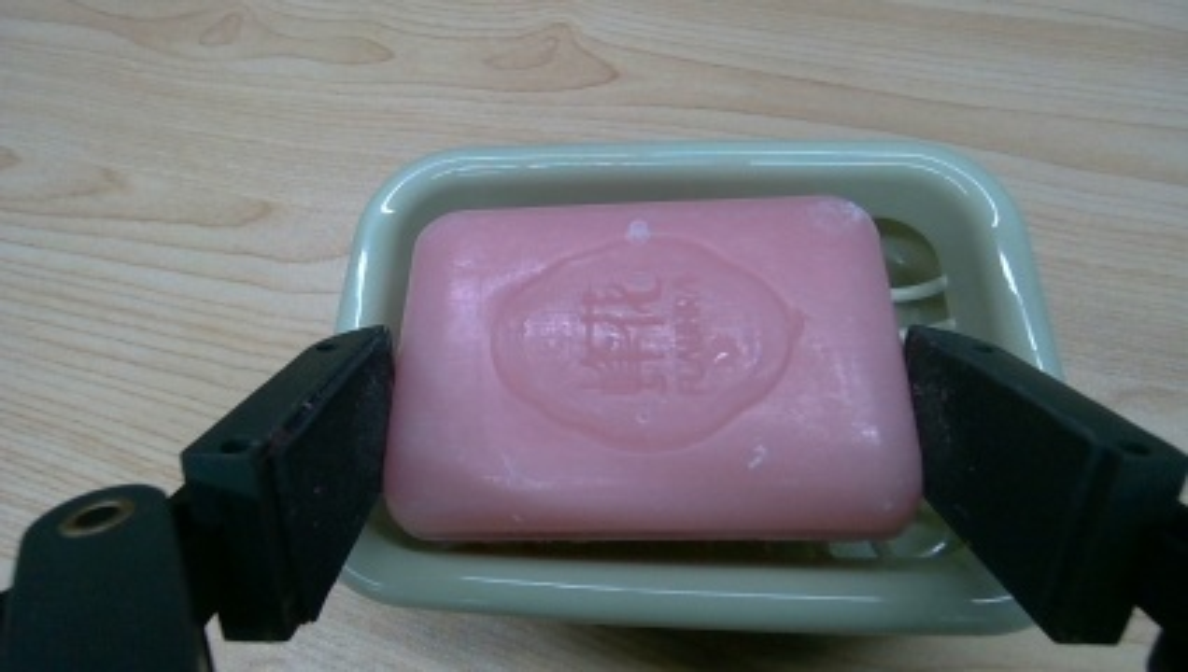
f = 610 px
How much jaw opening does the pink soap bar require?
6.9 cm
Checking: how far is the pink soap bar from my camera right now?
8.9 cm
